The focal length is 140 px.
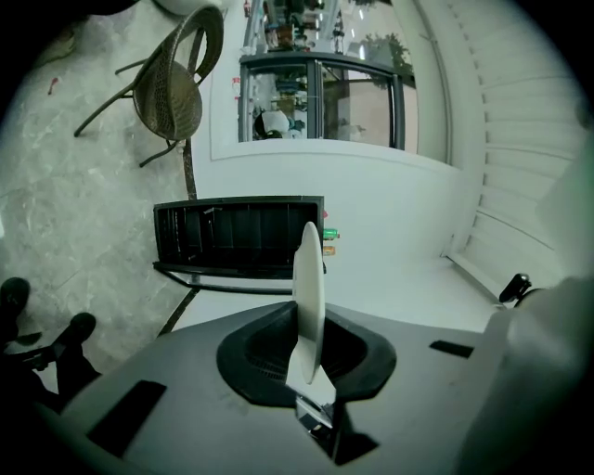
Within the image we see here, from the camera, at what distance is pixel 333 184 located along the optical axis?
922 millimetres

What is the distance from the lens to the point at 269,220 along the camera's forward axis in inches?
34.38

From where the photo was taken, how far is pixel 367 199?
0.959 meters

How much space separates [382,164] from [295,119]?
2.578 feet

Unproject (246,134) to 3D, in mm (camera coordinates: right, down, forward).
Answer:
(-443, -870, 1005)

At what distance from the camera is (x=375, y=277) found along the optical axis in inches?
41.26

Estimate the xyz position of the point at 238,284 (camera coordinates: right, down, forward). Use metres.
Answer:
(-0.407, 0.334, 0.894)

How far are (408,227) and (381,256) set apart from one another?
1.145 feet

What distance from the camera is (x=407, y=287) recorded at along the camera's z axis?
2.995 ft

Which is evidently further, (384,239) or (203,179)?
(384,239)

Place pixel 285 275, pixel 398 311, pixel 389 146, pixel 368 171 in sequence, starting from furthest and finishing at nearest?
pixel 389 146 → pixel 368 171 → pixel 398 311 → pixel 285 275

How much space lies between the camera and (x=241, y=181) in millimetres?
909

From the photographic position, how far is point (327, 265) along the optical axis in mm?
1139

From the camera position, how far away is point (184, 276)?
32.70 inches

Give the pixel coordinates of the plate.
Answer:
(307, 277)

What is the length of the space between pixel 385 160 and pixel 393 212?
412 mm

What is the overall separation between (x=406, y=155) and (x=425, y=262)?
3.452 feet

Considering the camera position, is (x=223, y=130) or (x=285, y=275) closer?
(x=285, y=275)
